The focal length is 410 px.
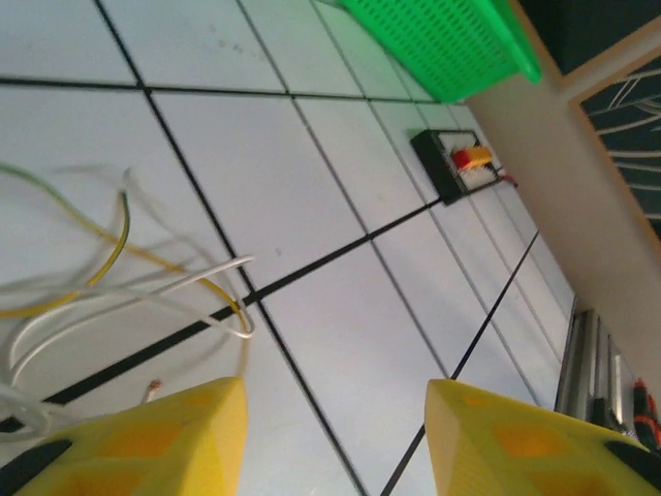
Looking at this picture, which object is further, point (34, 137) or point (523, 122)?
point (523, 122)

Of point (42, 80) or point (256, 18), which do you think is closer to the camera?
point (42, 80)

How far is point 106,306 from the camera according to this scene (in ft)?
0.413

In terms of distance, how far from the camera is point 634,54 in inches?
19.93

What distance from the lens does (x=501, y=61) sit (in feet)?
1.287

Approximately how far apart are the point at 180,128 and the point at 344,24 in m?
0.250

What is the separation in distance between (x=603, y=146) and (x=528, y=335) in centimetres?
33.9

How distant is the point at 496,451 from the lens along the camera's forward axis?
0.062m

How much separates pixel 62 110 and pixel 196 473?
13.6cm

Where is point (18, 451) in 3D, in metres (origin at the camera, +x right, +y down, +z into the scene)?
(-0.075, 0.049, 0.098)

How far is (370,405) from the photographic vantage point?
189mm

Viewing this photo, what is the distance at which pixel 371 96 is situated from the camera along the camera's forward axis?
1.106ft

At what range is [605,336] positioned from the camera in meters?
0.565

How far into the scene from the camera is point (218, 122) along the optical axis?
19.5 cm

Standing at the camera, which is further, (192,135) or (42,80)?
(192,135)

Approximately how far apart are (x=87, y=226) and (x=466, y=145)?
0.368 metres

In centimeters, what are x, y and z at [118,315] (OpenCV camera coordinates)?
(-6.6, 2.0, 12.7)
